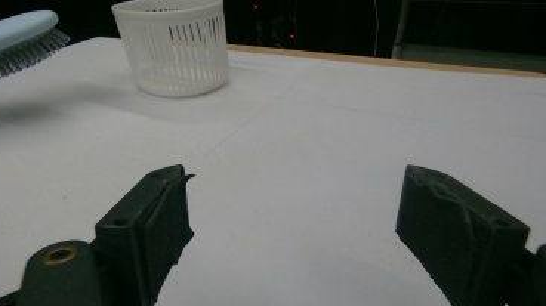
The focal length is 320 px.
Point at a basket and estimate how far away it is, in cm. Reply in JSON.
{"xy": [172, 31], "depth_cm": 32.8}
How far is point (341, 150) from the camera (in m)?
0.271
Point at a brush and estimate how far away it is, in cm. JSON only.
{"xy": [8, 46], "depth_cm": 30.9}
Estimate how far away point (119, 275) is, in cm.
6.9
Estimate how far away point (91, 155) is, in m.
0.285
